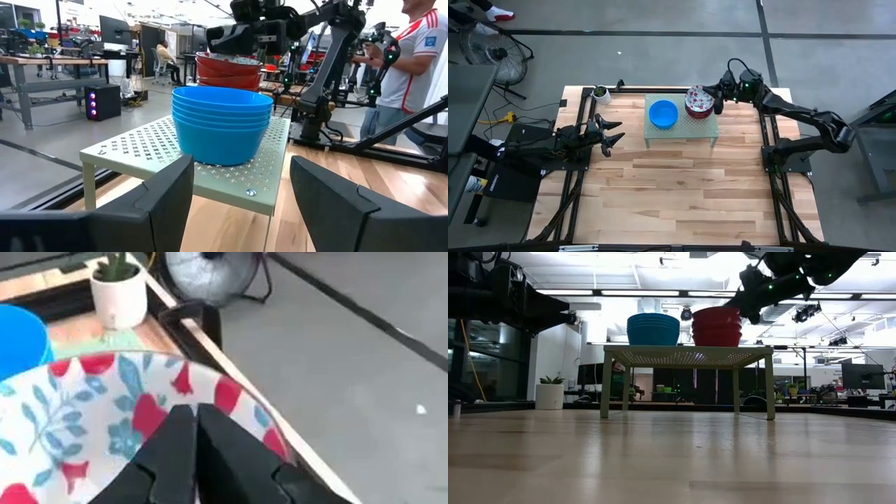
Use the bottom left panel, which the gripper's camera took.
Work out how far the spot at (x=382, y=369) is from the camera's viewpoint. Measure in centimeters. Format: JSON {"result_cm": 202}
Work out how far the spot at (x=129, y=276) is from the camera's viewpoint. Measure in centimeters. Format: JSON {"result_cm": 60}
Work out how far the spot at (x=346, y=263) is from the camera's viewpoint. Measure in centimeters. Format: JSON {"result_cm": 285}
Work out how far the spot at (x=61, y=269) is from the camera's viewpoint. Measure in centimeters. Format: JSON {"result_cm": 77}
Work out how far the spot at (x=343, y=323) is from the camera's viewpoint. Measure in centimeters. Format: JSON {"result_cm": 231}
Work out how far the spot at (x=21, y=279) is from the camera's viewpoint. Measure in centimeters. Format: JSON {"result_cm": 75}
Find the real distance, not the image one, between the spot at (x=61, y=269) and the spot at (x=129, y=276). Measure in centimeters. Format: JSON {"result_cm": 24}
